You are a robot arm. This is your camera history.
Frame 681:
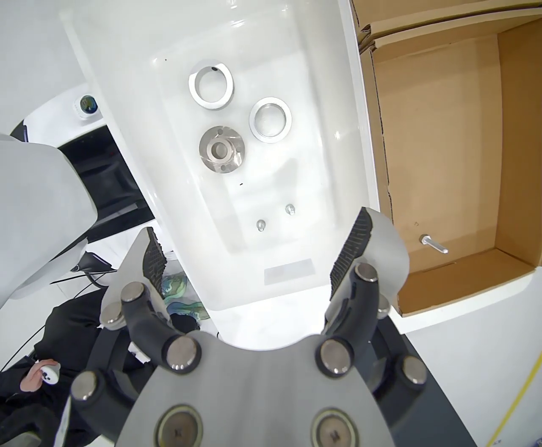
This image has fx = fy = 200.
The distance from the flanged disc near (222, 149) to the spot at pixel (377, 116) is 166 mm.
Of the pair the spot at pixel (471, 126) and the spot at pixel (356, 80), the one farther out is the spot at pixel (471, 126).
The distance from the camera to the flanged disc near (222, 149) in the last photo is 239 mm.
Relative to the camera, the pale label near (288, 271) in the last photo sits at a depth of 242 mm.
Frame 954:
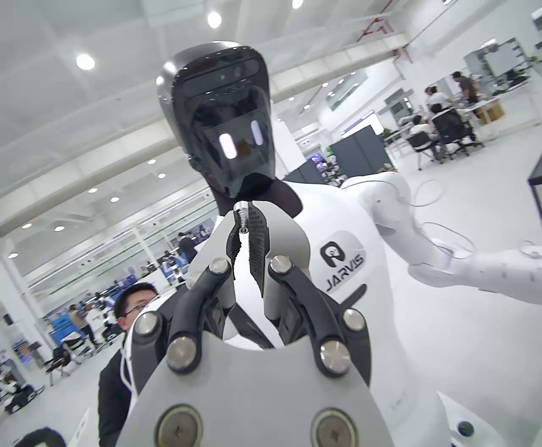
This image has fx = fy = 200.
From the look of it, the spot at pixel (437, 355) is 1092 mm from the camera.
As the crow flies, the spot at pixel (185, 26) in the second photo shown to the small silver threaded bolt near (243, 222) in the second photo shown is 4349 mm.
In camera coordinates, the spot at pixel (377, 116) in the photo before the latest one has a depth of 179 mm.
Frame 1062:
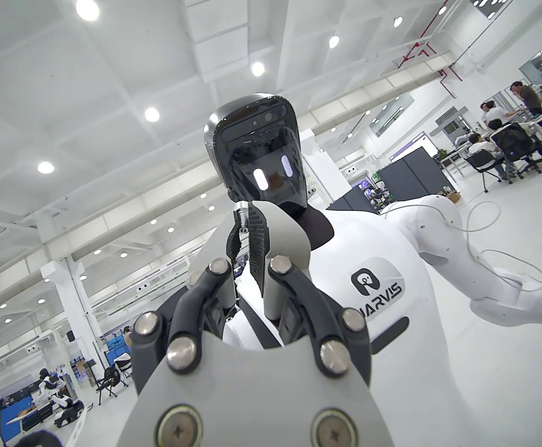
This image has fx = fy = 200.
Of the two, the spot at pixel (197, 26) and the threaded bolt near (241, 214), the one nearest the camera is the threaded bolt near (241, 214).
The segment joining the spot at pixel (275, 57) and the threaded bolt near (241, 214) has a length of 4561 mm.
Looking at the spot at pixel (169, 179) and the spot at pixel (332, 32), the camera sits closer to the spot at pixel (332, 32).
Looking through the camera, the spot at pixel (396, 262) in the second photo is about 2166 mm away.
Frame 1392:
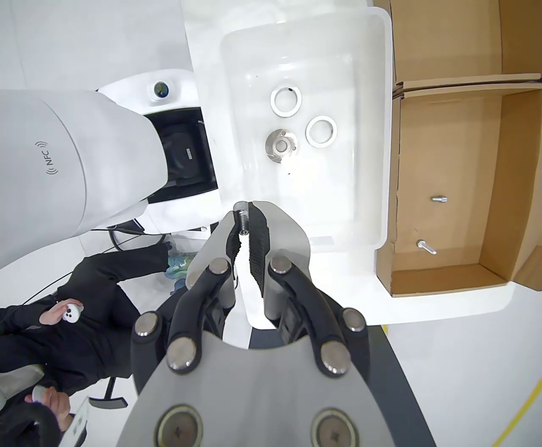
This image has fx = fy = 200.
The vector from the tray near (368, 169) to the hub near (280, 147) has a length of 158 mm.
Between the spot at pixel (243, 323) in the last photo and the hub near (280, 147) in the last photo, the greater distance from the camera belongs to the spot at pixel (243, 323) in the last photo.
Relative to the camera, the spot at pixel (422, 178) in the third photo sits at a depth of 3246 mm.
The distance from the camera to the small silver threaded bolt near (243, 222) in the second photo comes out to 127 mm.
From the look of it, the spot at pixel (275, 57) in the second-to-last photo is 3588 mm from the camera.
